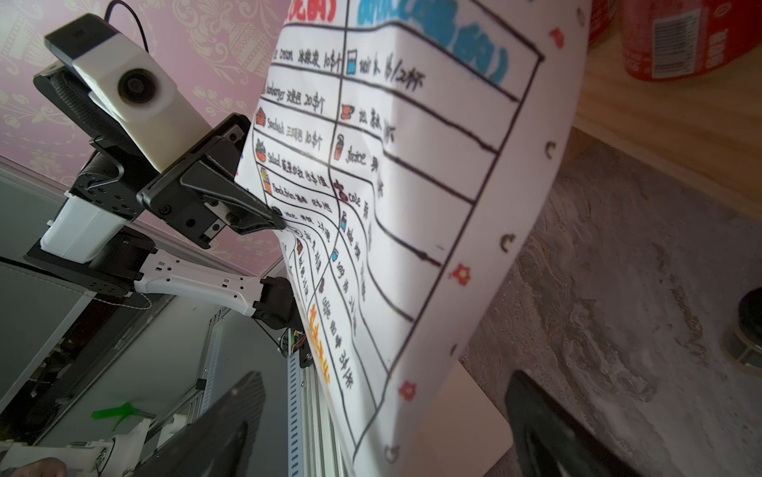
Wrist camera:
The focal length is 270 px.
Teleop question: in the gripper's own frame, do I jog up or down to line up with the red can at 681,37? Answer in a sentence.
Shift up.
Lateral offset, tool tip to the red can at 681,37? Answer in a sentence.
I'd say 0.167 m right.
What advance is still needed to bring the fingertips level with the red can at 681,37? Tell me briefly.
About 0.119 m, forward only.
